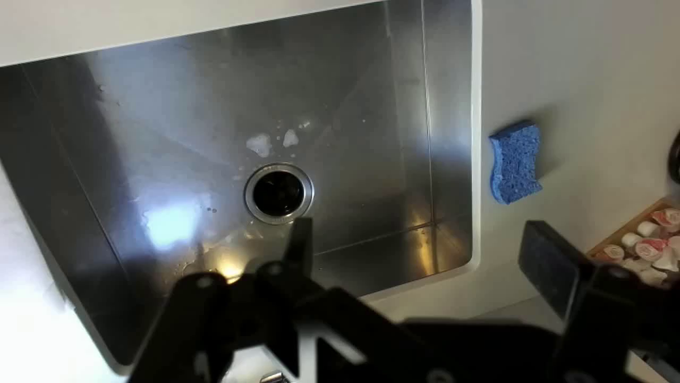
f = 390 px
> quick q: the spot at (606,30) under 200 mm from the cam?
no
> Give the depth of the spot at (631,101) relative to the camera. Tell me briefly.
I'd estimate 555 mm.
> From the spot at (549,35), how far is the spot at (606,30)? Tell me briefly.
About 84 mm, straight-line.
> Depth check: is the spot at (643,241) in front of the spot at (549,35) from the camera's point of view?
no
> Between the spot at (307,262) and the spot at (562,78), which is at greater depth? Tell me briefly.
Probably the spot at (562,78).
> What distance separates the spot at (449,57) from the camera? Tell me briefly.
That's 566 mm.
